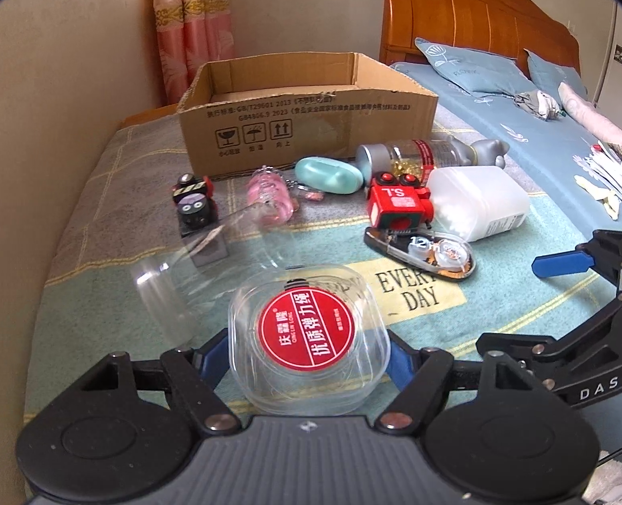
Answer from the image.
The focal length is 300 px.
Operator: Find the distance between point [295, 178] and the camera. Measure in cm. Leave out the unit.
Robot: 27.1
Operator: Of the two, point [230, 66] and point [181, 376], which one is farther back?
Robot: point [230, 66]
Operator: closer to camera: point [551, 208] or point [208, 364]?
Robot: point [208, 364]
Operator: I want to know how far point [472, 129] is from the camera. Measure in cm. Leave out the unit.
Robot: 39.6
Operator: Tell me the distance from the viewpoint to point [273, 282]. Measure in cm. Leave out the unit.
Robot: 14.5
Operator: How far is point [295, 178] from point [273, 282]? Measure in cm. Leave out the unit.
Robot: 15.1
